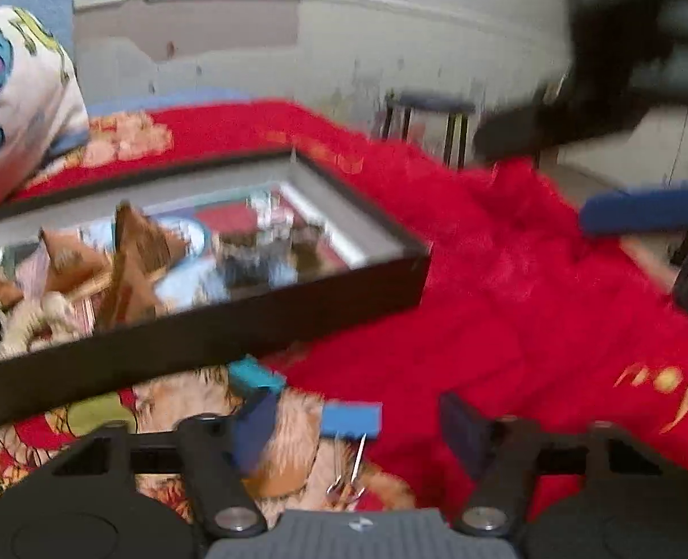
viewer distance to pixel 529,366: 8.6 in
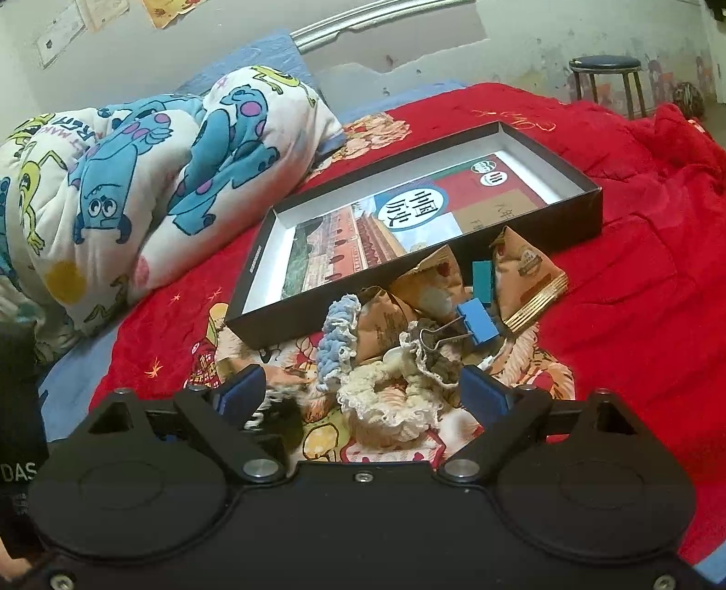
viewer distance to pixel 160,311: 16.8 in
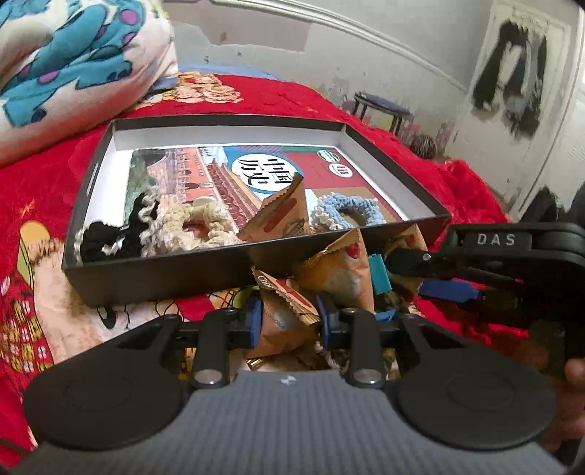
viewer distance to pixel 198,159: 10.9 in
